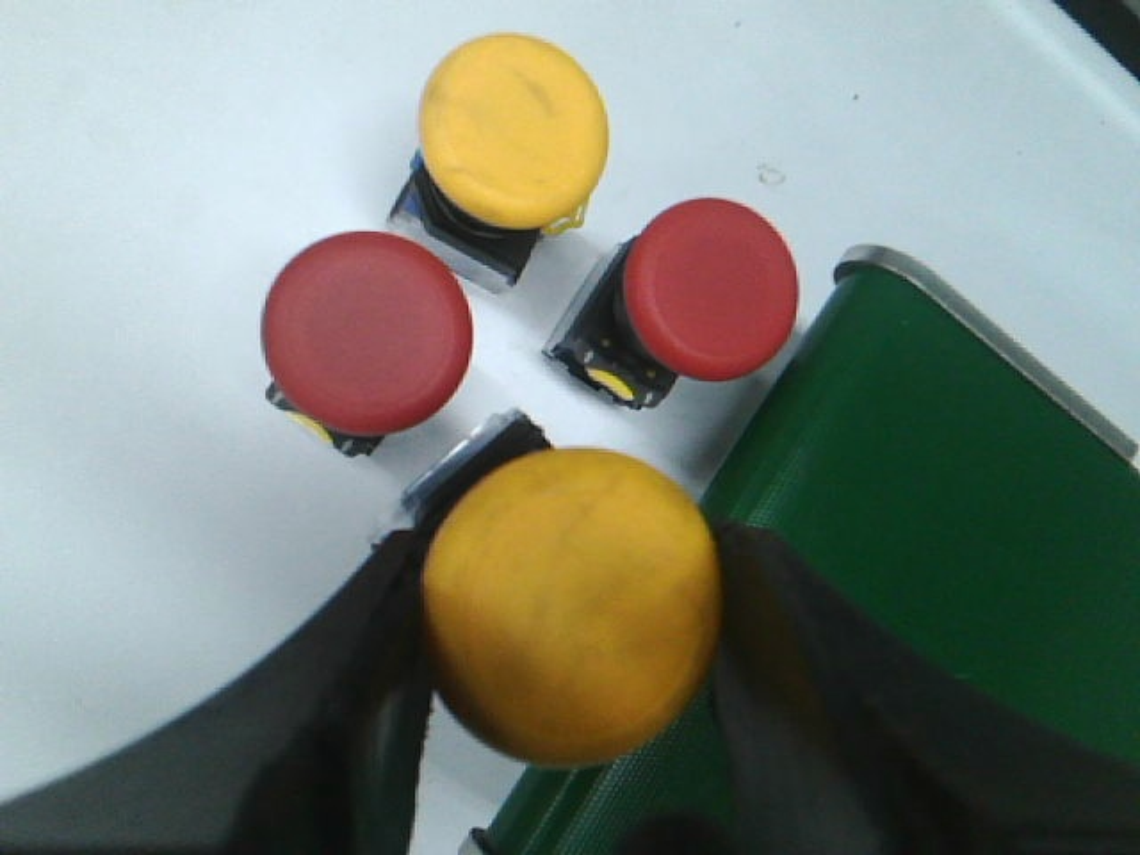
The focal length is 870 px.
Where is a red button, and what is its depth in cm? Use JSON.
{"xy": [366, 321], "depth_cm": 16.2}
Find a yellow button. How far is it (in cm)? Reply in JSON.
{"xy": [512, 114], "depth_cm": 17.2}
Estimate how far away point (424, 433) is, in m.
0.238
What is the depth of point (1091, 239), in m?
0.299
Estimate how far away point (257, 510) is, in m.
0.225
